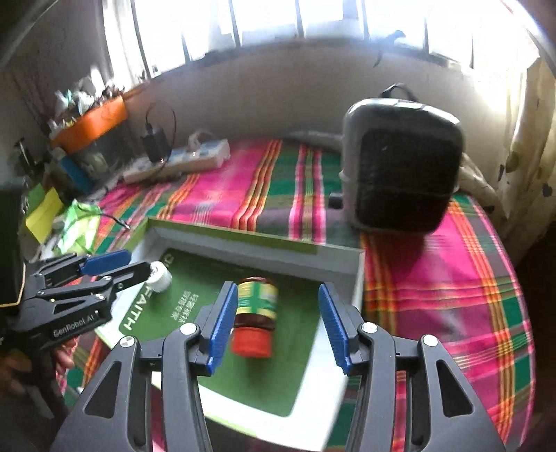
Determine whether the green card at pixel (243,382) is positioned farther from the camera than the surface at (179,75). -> No.
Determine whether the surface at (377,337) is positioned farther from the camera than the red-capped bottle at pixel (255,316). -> No.
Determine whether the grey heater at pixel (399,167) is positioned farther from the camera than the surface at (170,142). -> No.
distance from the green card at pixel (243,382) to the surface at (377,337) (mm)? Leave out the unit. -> 113
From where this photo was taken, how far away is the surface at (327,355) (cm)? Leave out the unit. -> 13.8
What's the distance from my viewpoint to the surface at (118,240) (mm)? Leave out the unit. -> 264
